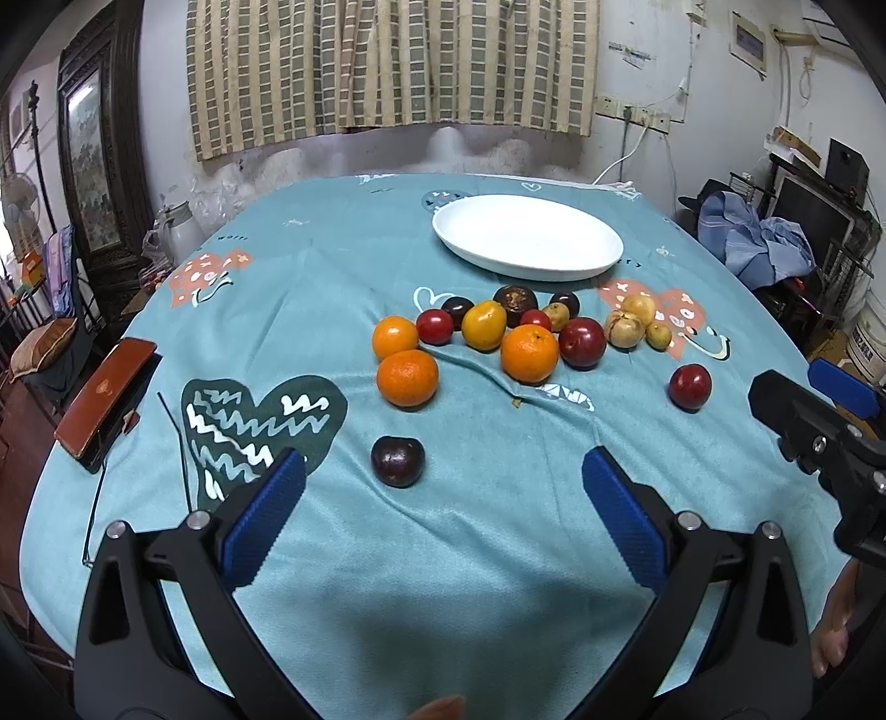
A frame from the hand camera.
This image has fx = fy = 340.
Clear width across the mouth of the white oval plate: 24.3 cm
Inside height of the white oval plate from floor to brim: 2.8 cm
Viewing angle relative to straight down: 45 deg
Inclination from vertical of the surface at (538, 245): 89 deg
